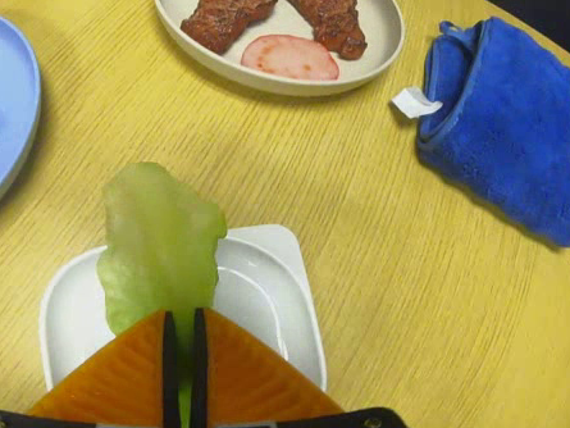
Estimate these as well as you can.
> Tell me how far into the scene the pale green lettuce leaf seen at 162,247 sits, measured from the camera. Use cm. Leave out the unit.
15.1
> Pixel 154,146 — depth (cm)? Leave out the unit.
24.1
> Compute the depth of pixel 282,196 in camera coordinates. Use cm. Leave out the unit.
25.0
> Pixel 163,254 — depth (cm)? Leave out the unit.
15.1
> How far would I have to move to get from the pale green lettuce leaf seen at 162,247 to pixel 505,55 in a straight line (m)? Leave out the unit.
0.277
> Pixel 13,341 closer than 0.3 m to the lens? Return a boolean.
True
